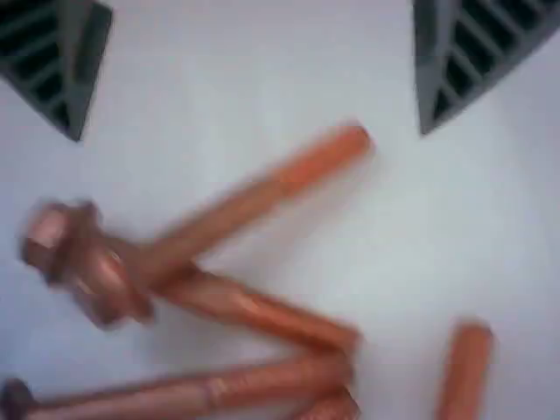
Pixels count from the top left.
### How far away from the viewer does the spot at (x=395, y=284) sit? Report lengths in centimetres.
21.9 cm.

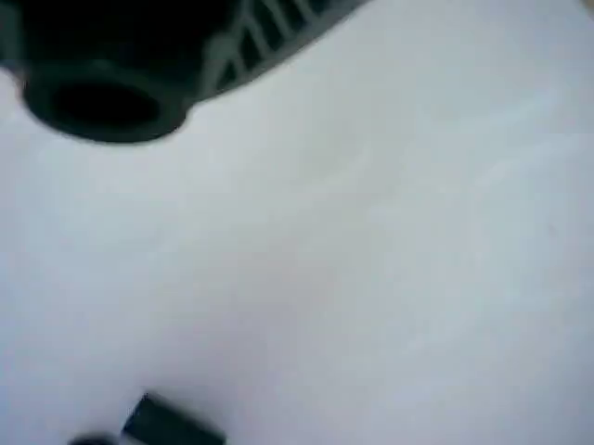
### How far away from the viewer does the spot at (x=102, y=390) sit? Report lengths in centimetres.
28.1 cm.

